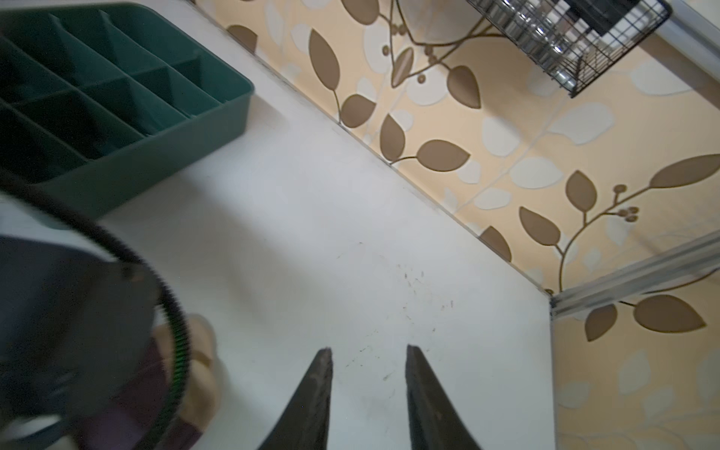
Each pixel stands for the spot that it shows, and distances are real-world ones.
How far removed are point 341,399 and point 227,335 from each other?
151 millimetres

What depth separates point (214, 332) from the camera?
286 mm

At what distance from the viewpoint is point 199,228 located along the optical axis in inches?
13.40

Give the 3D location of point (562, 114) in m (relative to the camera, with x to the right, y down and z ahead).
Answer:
(0.328, -0.166, 0.425)

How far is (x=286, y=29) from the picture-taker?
57.2cm

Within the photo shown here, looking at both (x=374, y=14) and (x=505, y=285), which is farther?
(x=505, y=285)

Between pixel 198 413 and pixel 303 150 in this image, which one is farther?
pixel 303 150

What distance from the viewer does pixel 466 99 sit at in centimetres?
48.1

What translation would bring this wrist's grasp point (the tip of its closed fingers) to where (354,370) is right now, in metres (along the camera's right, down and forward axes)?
(-0.016, 0.132, 0.232)

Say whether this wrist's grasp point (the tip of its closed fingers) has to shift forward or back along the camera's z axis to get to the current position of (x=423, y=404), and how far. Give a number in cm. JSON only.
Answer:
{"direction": "back", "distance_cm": 2.6}

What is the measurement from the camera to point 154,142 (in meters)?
0.295

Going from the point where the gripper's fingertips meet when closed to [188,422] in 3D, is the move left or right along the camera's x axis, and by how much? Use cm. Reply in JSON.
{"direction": "left", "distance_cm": 16.3}

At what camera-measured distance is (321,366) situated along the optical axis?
80mm

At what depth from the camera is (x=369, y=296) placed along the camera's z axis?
392mm

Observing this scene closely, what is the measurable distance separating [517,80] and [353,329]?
463 millimetres

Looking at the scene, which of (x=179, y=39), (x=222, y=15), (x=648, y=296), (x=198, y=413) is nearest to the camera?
(x=198, y=413)

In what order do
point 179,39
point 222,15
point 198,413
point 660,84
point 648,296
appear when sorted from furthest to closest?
point 222,15
point 648,296
point 179,39
point 660,84
point 198,413

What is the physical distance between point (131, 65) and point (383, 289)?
1.738 ft

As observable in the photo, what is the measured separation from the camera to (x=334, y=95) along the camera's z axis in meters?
0.601

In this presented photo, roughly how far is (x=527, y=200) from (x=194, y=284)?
23.36 inches

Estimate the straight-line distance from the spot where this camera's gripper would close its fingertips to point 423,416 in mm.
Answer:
31

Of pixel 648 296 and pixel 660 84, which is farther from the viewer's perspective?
pixel 648 296

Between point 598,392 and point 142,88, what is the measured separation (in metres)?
0.852

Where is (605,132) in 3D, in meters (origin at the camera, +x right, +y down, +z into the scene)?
(0.388, -0.133, 0.412)

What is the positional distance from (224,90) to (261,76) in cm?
17.5

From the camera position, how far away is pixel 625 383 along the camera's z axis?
1.375ft

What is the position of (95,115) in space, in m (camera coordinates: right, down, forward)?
(-0.345, -0.123, 0.319)
